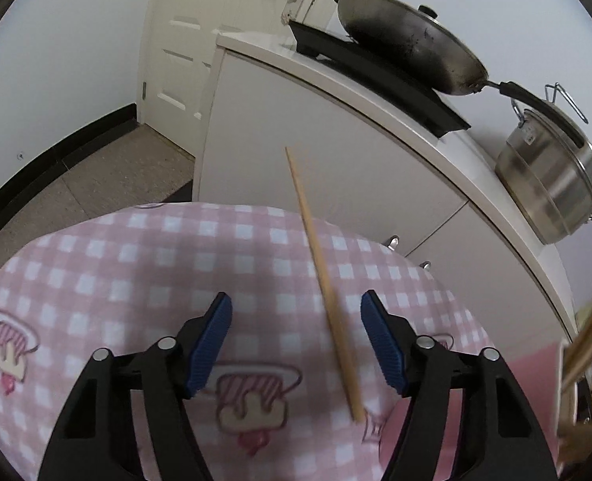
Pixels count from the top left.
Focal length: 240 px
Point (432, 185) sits 25.4 cm from the camera.
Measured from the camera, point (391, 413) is 11.7 cm away.
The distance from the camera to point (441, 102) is 22.2 cm.
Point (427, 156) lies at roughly 23.4 cm from the camera.
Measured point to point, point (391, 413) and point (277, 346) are 8.8 cm apart.
